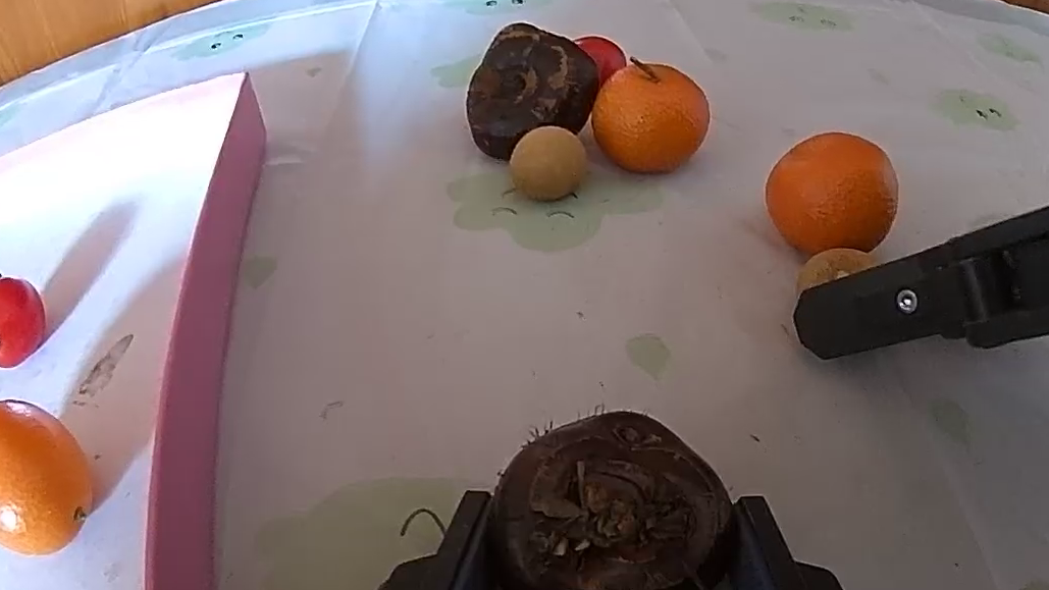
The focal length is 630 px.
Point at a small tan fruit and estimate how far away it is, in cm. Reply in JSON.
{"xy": [552, 160], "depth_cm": 18.9}
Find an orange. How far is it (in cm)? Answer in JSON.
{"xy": [834, 188], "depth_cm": 16.9}
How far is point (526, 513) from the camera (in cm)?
10.3
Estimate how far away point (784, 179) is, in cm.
17.8
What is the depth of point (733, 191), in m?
0.21
